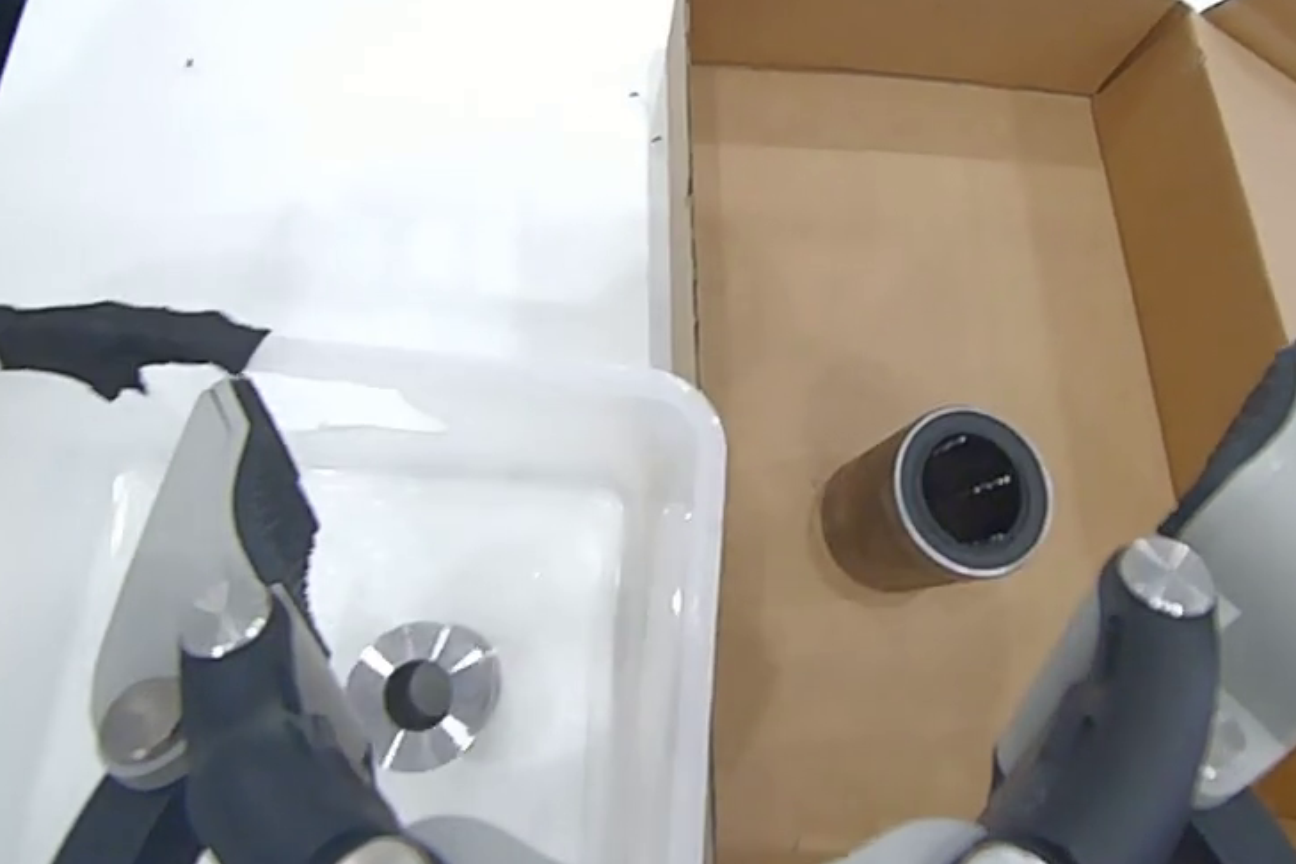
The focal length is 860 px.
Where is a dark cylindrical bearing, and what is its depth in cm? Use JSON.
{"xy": [955, 498], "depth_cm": 26.6}
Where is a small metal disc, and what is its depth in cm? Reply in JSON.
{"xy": [427, 688], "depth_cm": 22.5}
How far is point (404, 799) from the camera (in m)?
0.257
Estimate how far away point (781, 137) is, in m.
0.360
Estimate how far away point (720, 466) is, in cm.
21.3
